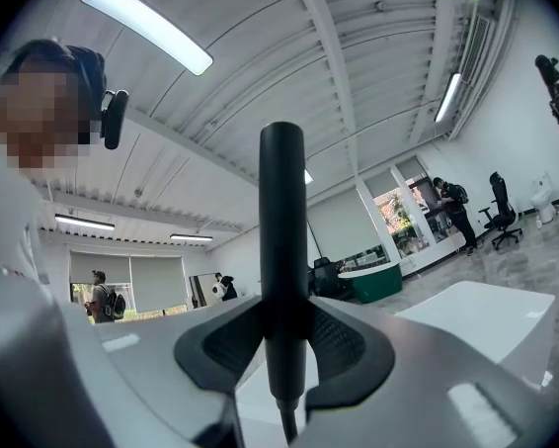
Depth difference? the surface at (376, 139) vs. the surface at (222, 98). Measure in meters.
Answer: 1.22 m
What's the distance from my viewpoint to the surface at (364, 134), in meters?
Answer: 2.25 m
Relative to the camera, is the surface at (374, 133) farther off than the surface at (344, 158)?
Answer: No
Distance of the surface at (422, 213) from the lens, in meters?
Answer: 2.53 m
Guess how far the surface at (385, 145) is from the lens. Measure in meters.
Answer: 2.67 m
